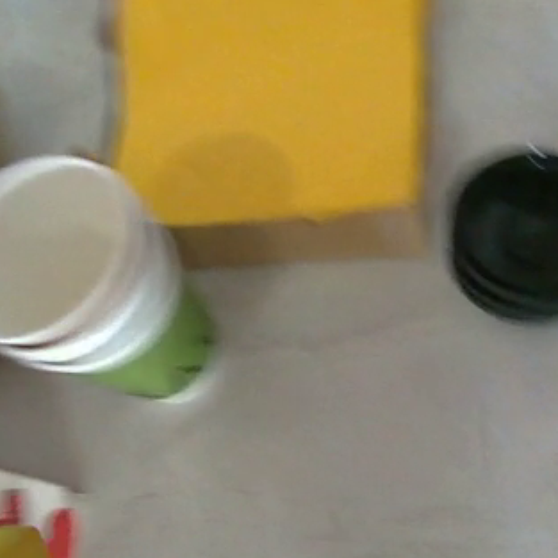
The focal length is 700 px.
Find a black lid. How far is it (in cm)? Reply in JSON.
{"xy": [535, 234], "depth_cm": 36.9}
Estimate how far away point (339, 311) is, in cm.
41.2
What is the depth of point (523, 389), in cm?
37.4
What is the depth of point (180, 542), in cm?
37.7
